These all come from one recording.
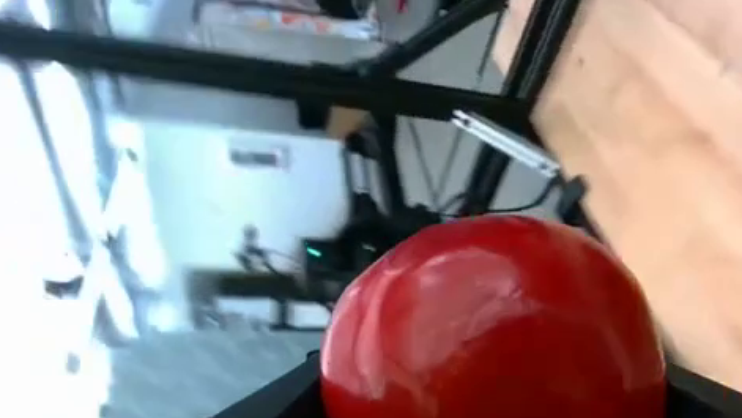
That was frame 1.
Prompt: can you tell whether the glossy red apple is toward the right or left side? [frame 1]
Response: right

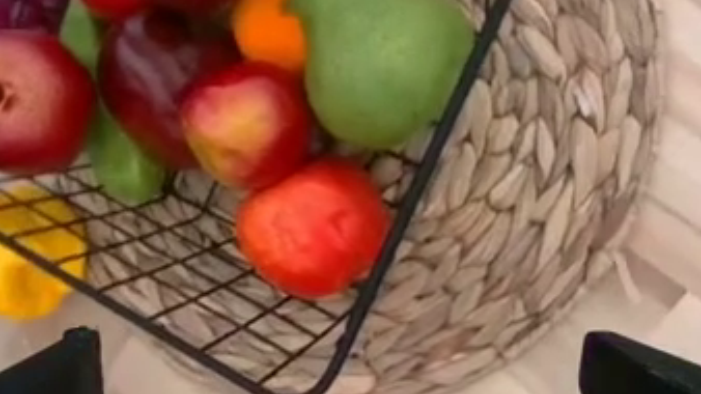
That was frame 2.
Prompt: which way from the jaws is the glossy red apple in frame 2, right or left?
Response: left

